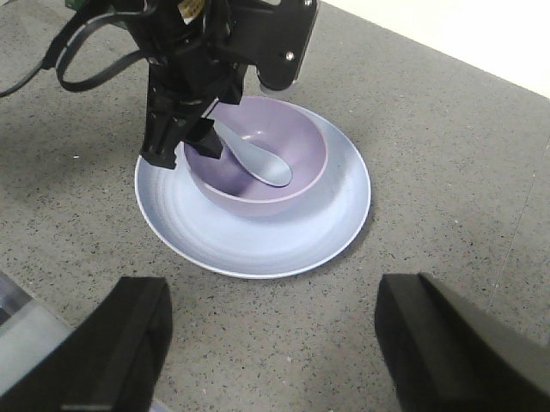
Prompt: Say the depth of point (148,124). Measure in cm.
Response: Around 33.0 centimeters

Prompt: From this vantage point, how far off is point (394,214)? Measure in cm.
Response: Around 43.6 centimeters

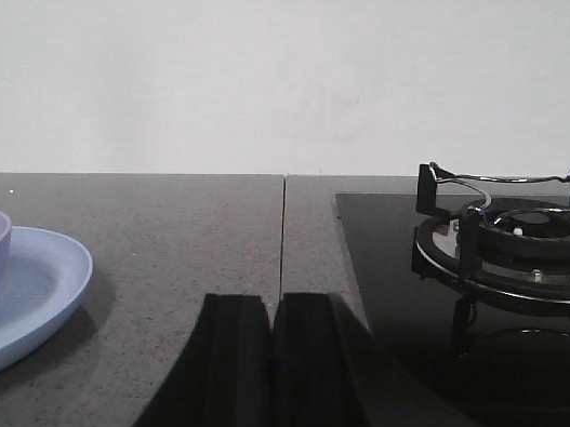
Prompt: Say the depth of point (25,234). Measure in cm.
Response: Around 43.7 centimeters

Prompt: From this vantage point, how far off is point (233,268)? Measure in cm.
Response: Around 43.9 centimeters

